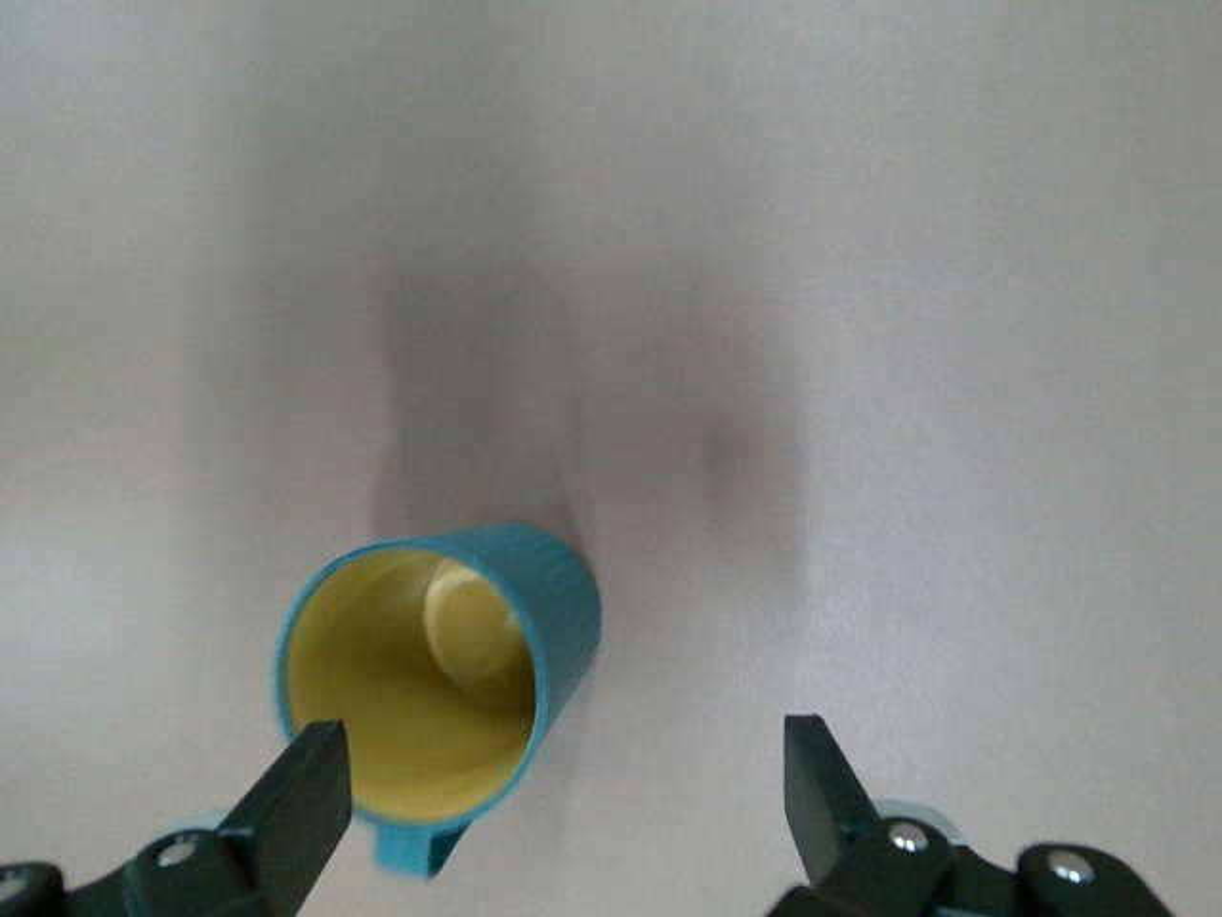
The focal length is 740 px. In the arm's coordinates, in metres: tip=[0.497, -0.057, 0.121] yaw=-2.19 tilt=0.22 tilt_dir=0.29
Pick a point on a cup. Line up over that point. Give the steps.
Cup: pixel (554, 612)
Spot straight below the gripper: (641, 623)
Error right in the picture ≈ -0.020 m
Error up in the picture ≈ 0.014 m
Picture right, in the arm's axes = (cos(yaw), sin(yaw)) = (cos(-2.19), sin(-2.19)) = (-0.580, -0.814)
Picture up, in the arm's axes = (-sin(yaw), cos(yaw)) = (0.814, -0.580)
Move = error right * picture right + error up * picture up = -0.020 * (-0.580, -0.814) + 0.014 * (0.814, -0.580) = (0.023, 0.008) m
New position = tip + move = (0.497, -0.057) + (0.023, 0.008) = (0.520, -0.049) m
Distance to move = sqrt(0.023^2 + 0.008^2) = 0.024 m
Lined up already (within 0.02 m)? 0.024 >= 0.02, so no
